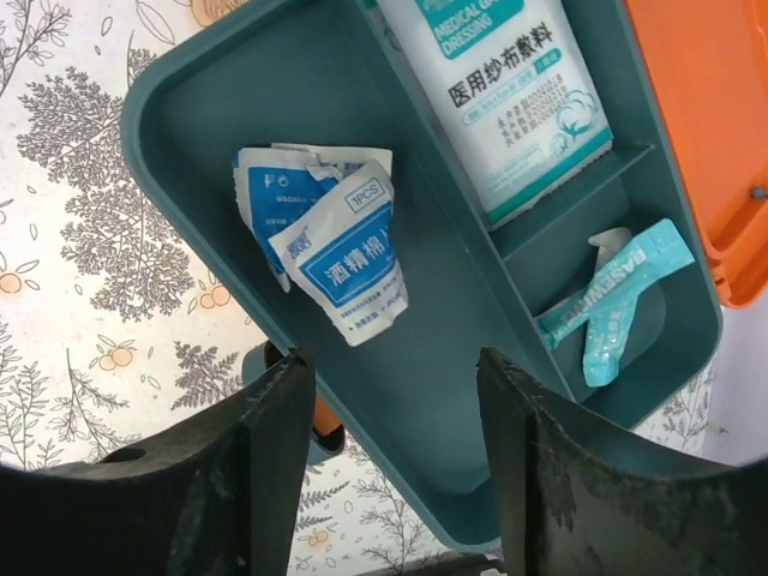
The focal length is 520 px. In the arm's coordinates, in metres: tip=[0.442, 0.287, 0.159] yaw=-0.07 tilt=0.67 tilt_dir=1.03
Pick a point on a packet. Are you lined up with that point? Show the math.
Packet: pixel (335, 251)
Where the gripper would land if lowered vertically: (368, 326)
Error right in the image ≈ -0.010 m
Error up in the image ≈ 0.025 m
Image right, in the arm's axes = (cos(yaw), sin(yaw)) = (cos(-0.07), sin(-0.07)) = (0.998, -0.070)
Image up, in the arm's axes = (-sin(yaw), cos(yaw)) = (0.070, 0.998)
Move = error right × image right + error up × image up = -0.010 × (0.998, -0.070) + 0.025 × (0.070, 0.998) = (-0.008, 0.026) m
Goal = tip + move = (0.442, 0.287) + (-0.008, 0.026) = (0.434, 0.313) m
Distance to move = √((-0.008)² + 0.026²) = 0.027 m
Lined up (within 0.02 m)? 0.027 ≥ 0.02, so no
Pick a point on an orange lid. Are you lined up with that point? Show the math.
Orange lid: pixel (755, 63)
Where the gripper would land if lowered vertically: (368, 326)
Error right in the image ≈ 0.228 m
Error up in the image ≈ 0.098 m
Image right, in the arm's axes = (cos(yaw), sin(yaw)) = (cos(-0.07), sin(-0.07)) = (0.998, -0.070)
Image up, in the arm's axes = (-sin(yaw), cos(yaw)) = (0.070, 0.998)
Move = error right × image right + error up × image up = 0.228 × (0.998, -0.070) + 0.098 × (0.070, 0.998) = (0.234, 0.082) m
Goal = tip + move = (0.442, 0.287) + (0.234, 0.082) = (0.676, 0.369) m
Distance to move = √(0.234² + 0.082²) = 0.248 m
Lined up (within 0.02 m)? 0.248 ≥ 0.02, so no
